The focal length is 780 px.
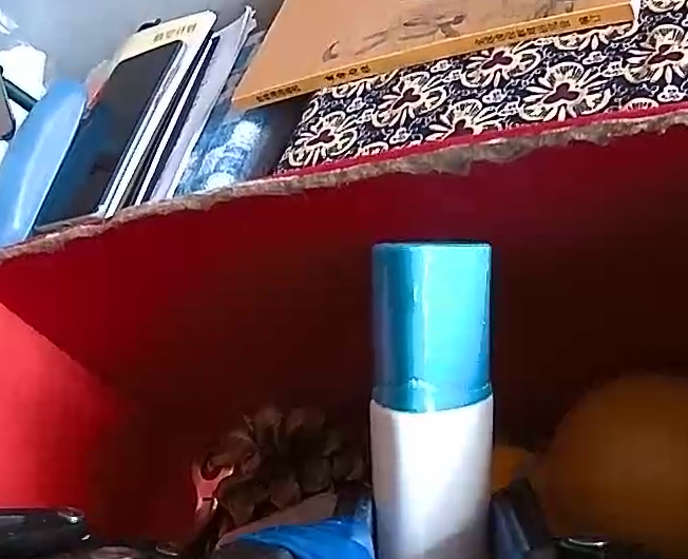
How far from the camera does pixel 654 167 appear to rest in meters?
0.130

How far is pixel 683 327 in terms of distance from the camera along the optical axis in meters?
0.163

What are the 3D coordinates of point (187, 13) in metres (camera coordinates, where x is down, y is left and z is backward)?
(-0.232, 0.141, -0.654)

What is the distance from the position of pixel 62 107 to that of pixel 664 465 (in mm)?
519

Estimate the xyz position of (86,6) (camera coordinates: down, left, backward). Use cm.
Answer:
(-25.5, 24.7, -68.3)

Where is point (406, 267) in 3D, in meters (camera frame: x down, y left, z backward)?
(-0.002, -0.010, -0.126)

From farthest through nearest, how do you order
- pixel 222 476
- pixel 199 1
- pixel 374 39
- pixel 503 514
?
1. pixel 199 1
2. pixel 374 39
3. pixel 222 476
4. pixel 503 514

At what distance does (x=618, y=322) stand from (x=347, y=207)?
0.066m

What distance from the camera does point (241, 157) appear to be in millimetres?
477

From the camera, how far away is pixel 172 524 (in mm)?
295

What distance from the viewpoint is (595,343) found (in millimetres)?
179

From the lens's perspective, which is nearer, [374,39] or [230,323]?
[230,323]

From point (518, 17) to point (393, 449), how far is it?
29.8 cm

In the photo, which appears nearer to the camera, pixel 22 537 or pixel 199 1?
pixel 22 537

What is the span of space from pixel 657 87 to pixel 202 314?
20.9 cm

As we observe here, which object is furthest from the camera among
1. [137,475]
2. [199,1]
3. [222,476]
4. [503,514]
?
[199,1]

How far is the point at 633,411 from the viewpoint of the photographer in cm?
16.6

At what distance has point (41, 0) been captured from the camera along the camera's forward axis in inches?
26.68

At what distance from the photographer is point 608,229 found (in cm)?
14.8

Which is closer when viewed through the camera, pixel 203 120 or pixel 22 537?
pixel 22 537

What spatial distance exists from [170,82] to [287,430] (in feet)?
1.204

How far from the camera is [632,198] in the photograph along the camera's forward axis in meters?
0.138

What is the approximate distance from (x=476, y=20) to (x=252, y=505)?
10.49 inches
